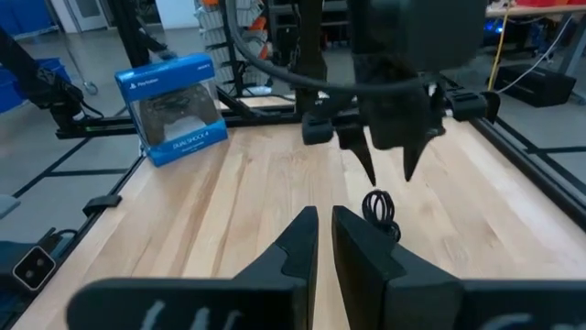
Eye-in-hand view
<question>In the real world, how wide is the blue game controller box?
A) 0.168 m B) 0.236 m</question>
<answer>A</answer>
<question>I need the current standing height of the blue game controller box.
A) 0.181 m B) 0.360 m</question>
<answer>A</answer>
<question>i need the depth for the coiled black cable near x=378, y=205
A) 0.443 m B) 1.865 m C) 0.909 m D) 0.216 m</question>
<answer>A</answer>
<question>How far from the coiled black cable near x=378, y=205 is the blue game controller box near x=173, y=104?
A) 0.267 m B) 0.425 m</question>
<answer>B</answer>
